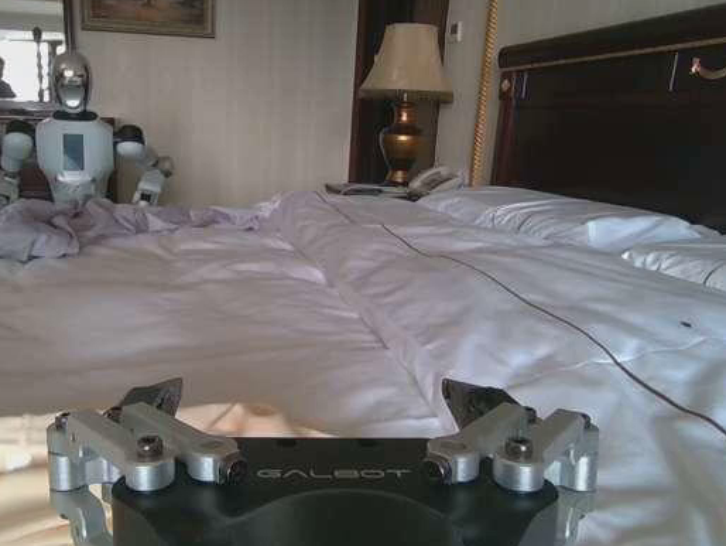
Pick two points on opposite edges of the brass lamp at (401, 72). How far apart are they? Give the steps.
True size: about 56.8 cm
Edge pixels: (390, 24), (418, 148)
Size in the image = sqrt((418 - 390)^2 + (148 - 24)^2) = 127 px
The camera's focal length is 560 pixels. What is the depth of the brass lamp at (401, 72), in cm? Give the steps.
Depth = focal length * true size / size in the image = 560 * 56.8 / 127 = 250.5 cm
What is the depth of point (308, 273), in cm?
100.7
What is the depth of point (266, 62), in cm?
363.1
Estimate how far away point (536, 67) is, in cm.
194.5
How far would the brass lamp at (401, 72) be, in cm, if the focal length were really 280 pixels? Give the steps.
Depth = focal length * true size / size in the image = 280 * 56.8 / 127 = 125.2 cm
